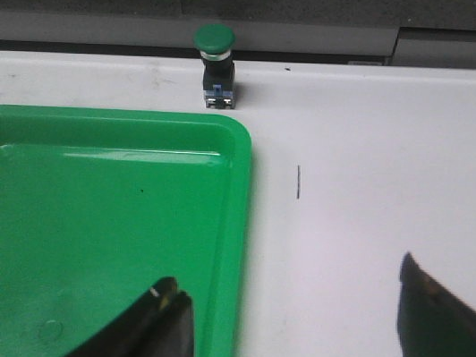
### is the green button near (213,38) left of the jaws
yes

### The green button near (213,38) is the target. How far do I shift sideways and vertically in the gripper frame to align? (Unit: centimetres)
6.8 to the left, 5.5 up

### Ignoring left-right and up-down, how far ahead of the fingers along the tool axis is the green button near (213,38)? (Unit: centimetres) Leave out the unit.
31.9

